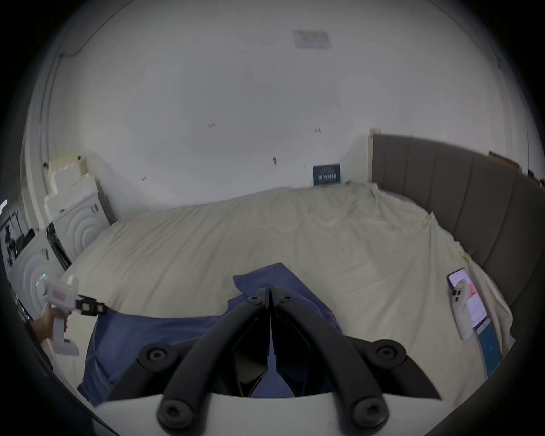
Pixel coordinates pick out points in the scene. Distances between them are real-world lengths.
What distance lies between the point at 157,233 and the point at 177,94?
857mm

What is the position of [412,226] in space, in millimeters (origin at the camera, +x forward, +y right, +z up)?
(392, 449, -27)

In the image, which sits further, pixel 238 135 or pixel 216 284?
pixel 238 135

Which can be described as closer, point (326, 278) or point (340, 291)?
point (340, 291)

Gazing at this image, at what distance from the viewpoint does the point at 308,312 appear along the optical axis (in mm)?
73

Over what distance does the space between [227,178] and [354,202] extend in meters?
0.74

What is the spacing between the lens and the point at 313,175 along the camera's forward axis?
37.44 inches

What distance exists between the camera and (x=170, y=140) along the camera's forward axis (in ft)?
2.75

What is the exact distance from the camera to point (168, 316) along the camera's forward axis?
0.943 feet

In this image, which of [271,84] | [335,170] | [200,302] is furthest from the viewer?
[335,170]

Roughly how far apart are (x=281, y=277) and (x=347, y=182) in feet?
2.58

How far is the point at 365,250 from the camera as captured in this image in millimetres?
377

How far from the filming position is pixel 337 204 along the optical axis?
63.7 centimetres

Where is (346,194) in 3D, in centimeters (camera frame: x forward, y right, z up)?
(71.3, 34.9, 11.5)

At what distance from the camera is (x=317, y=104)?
0.75m

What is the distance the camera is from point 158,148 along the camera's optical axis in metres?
0.85

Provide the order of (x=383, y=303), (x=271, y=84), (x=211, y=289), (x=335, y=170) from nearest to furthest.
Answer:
(x=383, y=303) < (x=211, y=289) < (x=271, y=84) < (x=335, y=170)

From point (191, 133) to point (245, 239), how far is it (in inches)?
30.63

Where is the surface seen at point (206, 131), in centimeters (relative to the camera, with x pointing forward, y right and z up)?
(82.6, -40.0, 52.2)

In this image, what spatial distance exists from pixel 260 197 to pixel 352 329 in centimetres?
78.4

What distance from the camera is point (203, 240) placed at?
0.57 meters

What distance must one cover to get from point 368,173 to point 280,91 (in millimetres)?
730

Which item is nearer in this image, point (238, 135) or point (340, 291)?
point (340, 291)
